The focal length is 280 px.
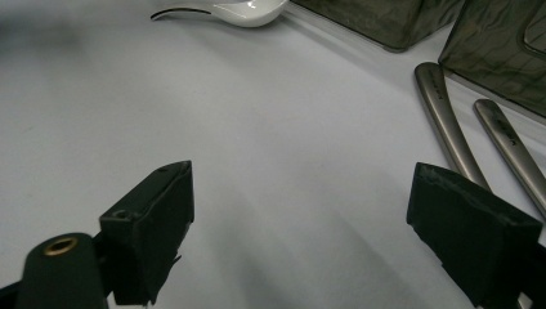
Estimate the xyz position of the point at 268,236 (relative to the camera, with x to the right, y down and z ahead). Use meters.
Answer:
(-0.001, 0.035, 0.123)

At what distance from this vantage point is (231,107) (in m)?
0.18

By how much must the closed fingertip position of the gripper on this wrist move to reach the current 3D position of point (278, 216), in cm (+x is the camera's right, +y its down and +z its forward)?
(-0.6, 2.0, 1.6)

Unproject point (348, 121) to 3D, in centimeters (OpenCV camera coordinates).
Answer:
(4.4, -2.0, 16.1)

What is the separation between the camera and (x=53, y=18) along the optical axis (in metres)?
0.28

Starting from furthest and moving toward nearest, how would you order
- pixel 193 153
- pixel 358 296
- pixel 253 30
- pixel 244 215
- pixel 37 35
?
pixel 37 35 → pixel 253 30 → pixel 193 153 → pixel 244 215 → pixel 358 296

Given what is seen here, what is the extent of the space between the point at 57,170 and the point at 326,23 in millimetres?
216

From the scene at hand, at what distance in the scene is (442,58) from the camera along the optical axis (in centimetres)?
17.9

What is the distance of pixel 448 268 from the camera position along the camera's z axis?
0.249ft

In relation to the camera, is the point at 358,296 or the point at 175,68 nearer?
the point at 358,296

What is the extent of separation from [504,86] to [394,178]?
3.57 inches

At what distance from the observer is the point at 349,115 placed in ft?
0.54

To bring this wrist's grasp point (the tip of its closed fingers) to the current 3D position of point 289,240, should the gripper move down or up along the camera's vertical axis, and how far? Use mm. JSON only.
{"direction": "down", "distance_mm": 28}

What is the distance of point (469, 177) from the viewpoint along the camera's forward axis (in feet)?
0.42

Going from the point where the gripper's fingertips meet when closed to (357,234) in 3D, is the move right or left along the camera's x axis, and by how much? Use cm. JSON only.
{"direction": "right", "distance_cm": 2.8}

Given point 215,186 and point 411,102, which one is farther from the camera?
point 411,102

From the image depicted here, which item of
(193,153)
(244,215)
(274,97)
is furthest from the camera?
(274,97)

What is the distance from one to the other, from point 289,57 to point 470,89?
11.9 centimetres

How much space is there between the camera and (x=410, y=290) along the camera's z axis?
0.10 metres

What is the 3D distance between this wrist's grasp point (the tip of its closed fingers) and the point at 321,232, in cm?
3.0

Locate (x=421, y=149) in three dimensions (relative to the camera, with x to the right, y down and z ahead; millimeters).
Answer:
(78, -3, 145)

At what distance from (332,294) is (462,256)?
0.05m

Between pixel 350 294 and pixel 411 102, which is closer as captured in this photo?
pixel 350 294

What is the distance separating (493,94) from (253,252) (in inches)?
6.56

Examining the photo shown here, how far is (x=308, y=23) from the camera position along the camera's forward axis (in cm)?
23.2

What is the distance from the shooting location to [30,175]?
0.15 m

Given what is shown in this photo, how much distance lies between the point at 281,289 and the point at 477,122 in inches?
5.47
